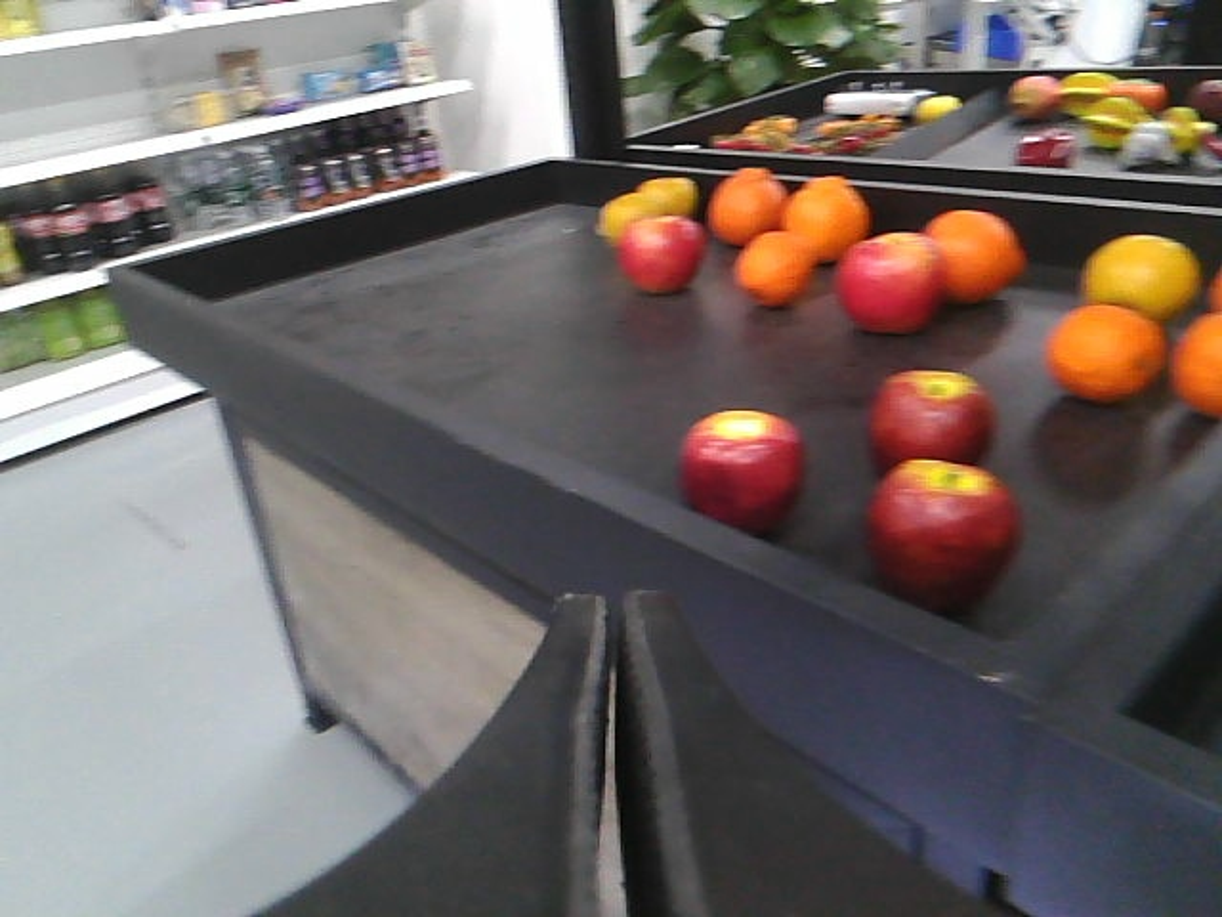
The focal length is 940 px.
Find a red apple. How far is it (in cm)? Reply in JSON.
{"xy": [739, 467], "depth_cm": 57.2}
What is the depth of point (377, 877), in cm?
6.2
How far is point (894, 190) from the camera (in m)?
1.121
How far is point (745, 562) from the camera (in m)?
0.460
